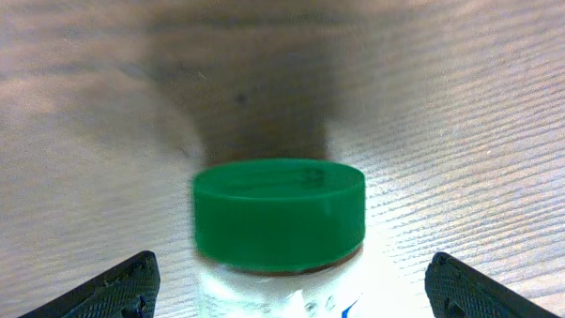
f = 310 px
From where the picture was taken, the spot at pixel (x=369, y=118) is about 14.7 centimetres away.
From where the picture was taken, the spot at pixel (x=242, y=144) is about 14.5 centimetres away.
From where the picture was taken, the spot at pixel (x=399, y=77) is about 14.4 centimetres away.
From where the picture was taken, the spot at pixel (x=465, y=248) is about 16.3 centimetres away.
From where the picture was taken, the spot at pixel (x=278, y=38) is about 13.8 centimetres away.
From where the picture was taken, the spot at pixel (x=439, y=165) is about 15.3 centimetres away.
